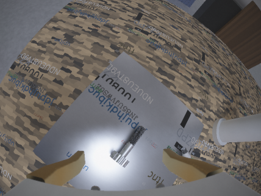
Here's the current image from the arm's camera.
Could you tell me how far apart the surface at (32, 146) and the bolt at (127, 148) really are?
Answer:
203mm
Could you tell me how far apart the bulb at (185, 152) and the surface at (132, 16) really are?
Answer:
434mm
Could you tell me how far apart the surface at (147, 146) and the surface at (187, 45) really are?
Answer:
368mm
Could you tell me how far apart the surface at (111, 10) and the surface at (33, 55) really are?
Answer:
285mm
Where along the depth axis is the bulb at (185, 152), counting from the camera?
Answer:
285mm
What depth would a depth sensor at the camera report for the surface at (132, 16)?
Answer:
381mm
